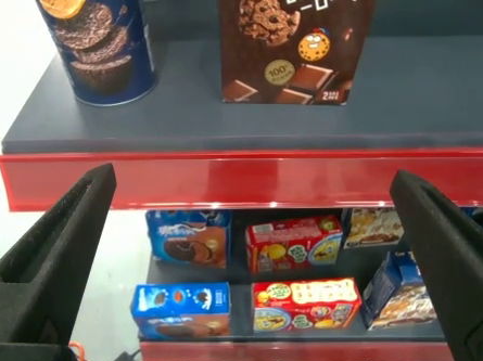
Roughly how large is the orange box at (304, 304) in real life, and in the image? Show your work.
True size ≈ 14.0 cm
Edge pixels: (254, 307), (360, 302)
Apparent size = sqrt((360 - 254)^2 + (307 - 302)^2) = 106 px
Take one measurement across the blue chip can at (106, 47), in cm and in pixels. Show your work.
True size ≈ 5.6 cm
Edge pixels: (61, 55), (148, 40)
Apparent size = sqrt((148 - 61)^2 + (55 - 40)^2) = 88 px
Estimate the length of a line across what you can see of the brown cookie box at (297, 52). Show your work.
True size ≈ 8.3 cm
Edge pixels: (221, 52), (360, 52)
Apparent size = 360 - 221 = 139 px
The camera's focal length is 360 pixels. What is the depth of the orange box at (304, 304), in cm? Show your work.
Depth = focal length * true size / apparent size = 360 * 14.0 / 106 = 47.5 cm
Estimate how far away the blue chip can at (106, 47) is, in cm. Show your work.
Depth = focal length * true size / apparent size = 360 * 5.6 / 88 = 22.9 cm
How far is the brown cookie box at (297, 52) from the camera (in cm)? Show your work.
Depth = focal length * true size / apparent size = 360 * 8.3 / 139 = 21.5 cm
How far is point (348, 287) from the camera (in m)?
0.475
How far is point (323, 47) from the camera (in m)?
0.209
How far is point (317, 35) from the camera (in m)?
0.203
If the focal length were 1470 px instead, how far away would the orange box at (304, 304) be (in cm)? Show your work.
Depth = focal length * true size / apparent size = 1470 * 14.0 / 106 = 194.2 cm
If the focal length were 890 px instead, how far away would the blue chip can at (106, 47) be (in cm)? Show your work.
Depth = focal length * true size / apparent size = 890 * 5.6 / 88 = 56.6 cm
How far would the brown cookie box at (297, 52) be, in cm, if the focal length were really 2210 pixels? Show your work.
Depth = focal length * true size / apparent size = 2210 * 8.3 / 139 = 132.0 cm
